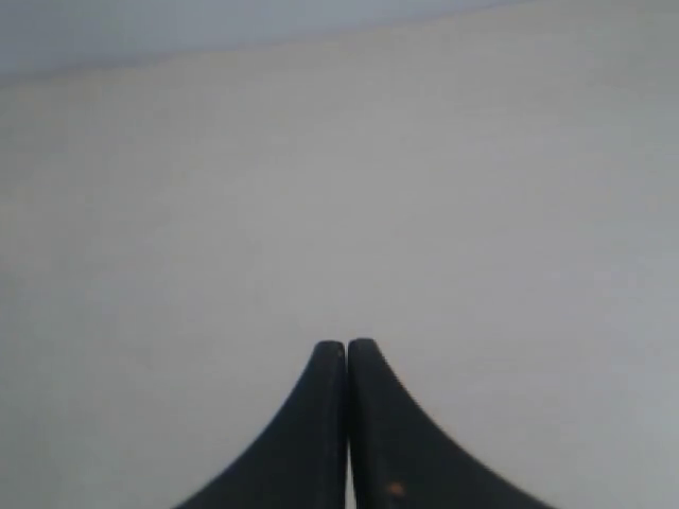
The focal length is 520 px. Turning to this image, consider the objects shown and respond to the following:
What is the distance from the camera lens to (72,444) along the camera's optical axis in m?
0.319

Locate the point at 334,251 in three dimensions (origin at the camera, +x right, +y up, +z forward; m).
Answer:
(-0.002, -0.013, 0.374)

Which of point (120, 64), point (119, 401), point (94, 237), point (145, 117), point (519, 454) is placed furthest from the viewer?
point (120, 64)

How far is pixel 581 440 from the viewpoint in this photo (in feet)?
1.005

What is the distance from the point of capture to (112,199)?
1.335ft

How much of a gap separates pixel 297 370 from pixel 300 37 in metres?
0.311

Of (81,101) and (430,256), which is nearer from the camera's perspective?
(430,256)

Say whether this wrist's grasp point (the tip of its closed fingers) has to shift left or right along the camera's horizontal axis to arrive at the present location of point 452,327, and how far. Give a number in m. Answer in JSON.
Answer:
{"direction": "right", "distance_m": 0.073}

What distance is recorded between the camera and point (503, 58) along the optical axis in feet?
1.504

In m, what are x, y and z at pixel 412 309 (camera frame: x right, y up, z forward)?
(0.050, -0.050, 0.349)

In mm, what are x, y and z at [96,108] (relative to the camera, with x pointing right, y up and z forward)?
(-210, 109, 457)

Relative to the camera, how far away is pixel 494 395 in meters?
0.320

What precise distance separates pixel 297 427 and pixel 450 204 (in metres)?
0.324

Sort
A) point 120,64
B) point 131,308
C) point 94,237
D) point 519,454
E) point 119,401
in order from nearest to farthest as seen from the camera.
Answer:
point 519,454 → point 119,401 → point 131,308 → point 94,237 → point 120,64

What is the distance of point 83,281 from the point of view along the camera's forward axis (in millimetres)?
373

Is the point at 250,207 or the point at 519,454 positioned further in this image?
the point at 250,207

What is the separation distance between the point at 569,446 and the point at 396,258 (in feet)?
0.506

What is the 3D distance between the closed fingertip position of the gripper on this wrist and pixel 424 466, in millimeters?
52

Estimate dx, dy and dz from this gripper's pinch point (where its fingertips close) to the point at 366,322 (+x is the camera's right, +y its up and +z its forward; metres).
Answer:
(0.017, -0.025, 0.226)

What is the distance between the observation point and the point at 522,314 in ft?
1.127

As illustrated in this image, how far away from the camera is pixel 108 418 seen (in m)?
0.325

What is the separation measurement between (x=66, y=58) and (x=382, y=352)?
0.385 metres

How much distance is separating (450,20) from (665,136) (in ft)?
0.684

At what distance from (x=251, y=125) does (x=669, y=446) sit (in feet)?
1.195

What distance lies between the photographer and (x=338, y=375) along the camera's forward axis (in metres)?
0.098

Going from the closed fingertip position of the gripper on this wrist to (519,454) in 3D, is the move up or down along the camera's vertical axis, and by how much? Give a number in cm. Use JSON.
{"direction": "down", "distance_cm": 9.3}

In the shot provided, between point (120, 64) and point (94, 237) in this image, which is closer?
point (94, 237)
